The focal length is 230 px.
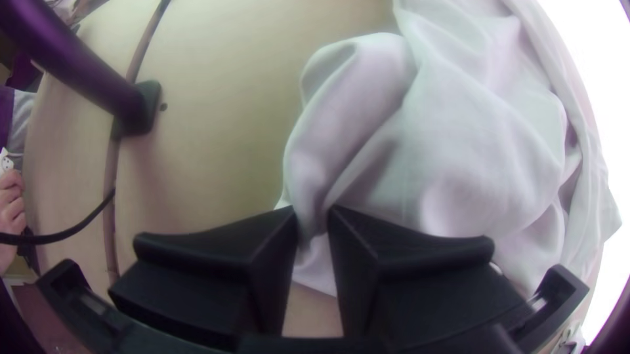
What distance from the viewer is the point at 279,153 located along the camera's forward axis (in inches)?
5.29

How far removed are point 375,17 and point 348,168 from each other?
143 mm

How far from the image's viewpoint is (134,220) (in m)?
0.12

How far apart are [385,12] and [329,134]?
0.15m

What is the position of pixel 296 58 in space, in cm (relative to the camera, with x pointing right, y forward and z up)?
(-1.3, 15.2, 6.6)

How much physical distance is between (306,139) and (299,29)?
0.356 ft

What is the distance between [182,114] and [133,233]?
98mm

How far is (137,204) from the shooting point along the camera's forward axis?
122 mm

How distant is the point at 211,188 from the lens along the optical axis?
12.8cm

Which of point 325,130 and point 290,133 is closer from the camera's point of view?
point 325,130

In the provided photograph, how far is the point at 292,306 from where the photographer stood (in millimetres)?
110

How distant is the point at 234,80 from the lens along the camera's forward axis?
0.15m

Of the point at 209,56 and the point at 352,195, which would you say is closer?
the point at 352,195

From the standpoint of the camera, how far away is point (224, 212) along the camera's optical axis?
0.12 metres

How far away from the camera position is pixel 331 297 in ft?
0.37

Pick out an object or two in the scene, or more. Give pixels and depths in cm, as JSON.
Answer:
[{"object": "sleeve", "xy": [354, 104], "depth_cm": 10.4}]

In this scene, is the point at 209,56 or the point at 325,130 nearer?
the point at 325,130

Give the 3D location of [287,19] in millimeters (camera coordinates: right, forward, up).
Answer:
(-24, 163, 108)
